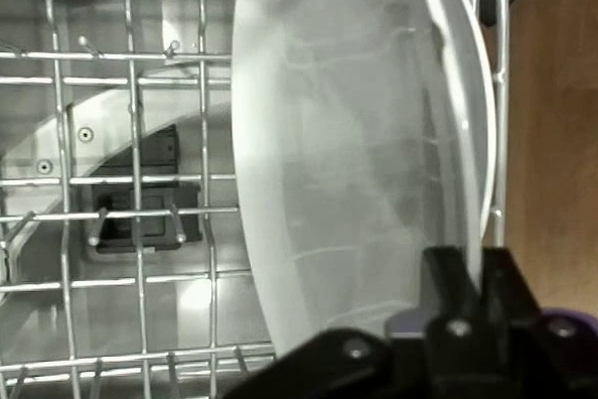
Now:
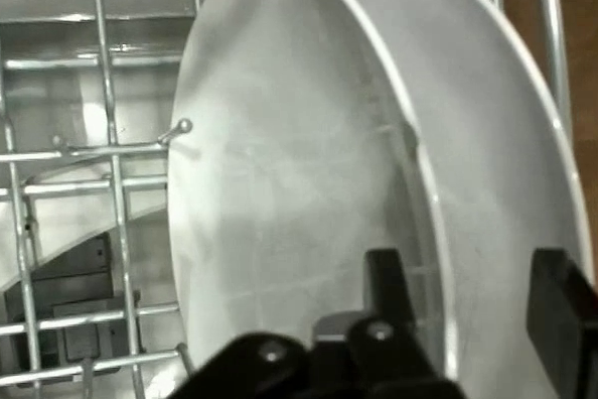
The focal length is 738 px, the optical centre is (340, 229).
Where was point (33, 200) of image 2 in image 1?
[142, 88]
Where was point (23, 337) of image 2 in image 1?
[131, 186]
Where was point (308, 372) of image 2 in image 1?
on the gripper
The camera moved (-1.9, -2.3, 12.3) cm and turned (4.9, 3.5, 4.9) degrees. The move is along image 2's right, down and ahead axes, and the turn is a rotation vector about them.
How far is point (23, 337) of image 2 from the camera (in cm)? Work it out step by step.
In image 1: (131, 186)
Lens distortion: small
Corrected for the turn = (131, 186) rotated by (-4.9, -3.5, -4.9) degrees = (81, 269)
Disparity in y = 269 - 337 = -68 px
Pixels from centre = 269 - 229 = 40 px
Depth = (focal length * move down - pixels from centre * move ahead) / disparity = (738 * (-2.3) - 40 * 12.3) / (-68) = (-1697.4 - 492) / (-68) = -2189.4 / (-68) = 32.2 cm
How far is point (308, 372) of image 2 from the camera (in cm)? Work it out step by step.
In image 1: it moves with the camera, so can't triangulate
Depth ≈ 12.2 cm
